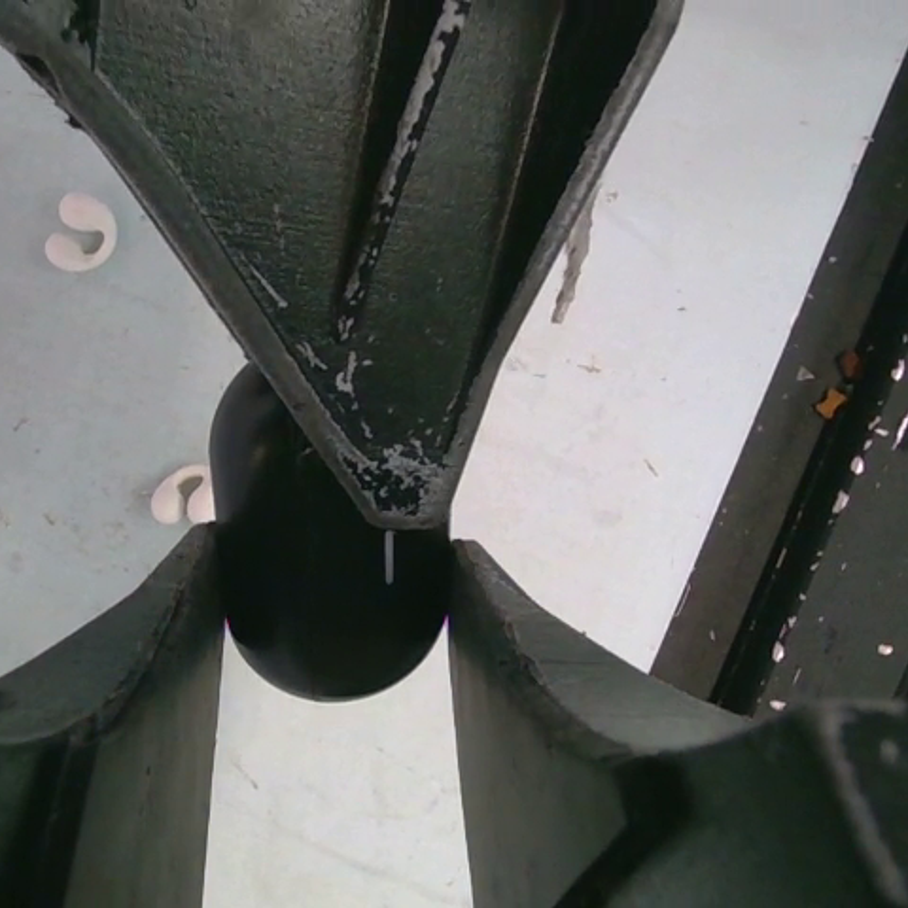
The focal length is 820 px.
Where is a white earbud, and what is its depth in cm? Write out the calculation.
Location: (76, 250)
Edge pixels: (70, 270), (96, 199)
Size in the image = √((96 − 70)² + (270 − 199)²) = 76 px
Real size ≈ 2.7 cm
Depth = focal length × real size ÷ size in the image = 820 × 2.7 ÷ 76 = 29.1 cm
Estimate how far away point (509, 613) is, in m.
0.105
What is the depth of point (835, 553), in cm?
26.6
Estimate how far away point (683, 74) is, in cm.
27.1
